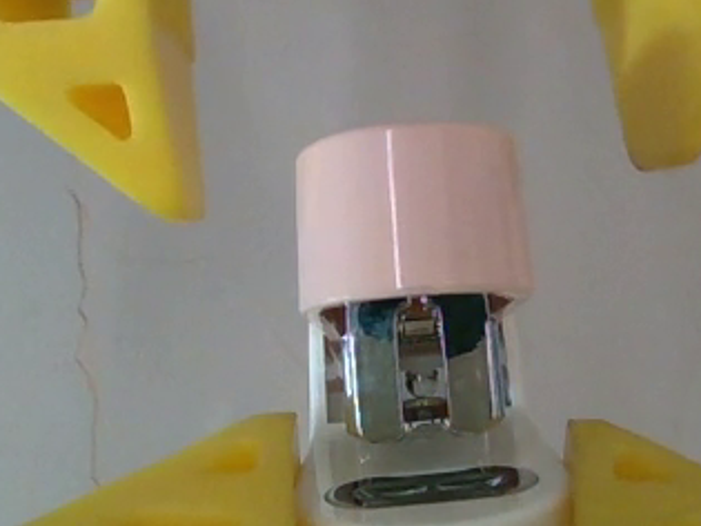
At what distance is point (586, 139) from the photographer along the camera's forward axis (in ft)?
0.969

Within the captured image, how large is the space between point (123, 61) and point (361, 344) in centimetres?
3.5

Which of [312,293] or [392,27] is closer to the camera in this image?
[312,293]

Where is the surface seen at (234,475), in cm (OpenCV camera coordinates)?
(-1.0, 1.8, 8.1)

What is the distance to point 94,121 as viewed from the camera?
0.280 ft

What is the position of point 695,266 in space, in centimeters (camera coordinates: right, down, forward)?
(11.8, 0.1, 29.2)

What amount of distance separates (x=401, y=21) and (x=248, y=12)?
0.171 ft

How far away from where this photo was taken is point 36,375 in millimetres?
250

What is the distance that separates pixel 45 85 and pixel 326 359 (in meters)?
0.037

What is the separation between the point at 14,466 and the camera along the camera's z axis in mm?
245

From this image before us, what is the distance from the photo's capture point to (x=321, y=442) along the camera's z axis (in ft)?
0.277

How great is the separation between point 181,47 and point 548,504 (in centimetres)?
5.9

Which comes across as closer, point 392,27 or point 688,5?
point 688,5

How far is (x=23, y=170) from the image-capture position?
0.262 m

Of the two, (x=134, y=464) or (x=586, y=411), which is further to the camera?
(x=586, y=411)

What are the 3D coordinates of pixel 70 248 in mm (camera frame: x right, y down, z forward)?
(-80, -5, 259)

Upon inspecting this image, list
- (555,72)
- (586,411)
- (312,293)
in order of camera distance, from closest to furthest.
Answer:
(312,293) < (586,411) < (555,72)

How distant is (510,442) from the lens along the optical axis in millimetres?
86

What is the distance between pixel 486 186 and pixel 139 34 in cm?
3.5

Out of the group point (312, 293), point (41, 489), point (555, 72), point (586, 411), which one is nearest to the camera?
point (312, 293)

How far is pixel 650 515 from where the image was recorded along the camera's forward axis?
0.236 feet

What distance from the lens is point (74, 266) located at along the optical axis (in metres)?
0.258

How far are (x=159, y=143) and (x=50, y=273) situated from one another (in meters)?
0.183
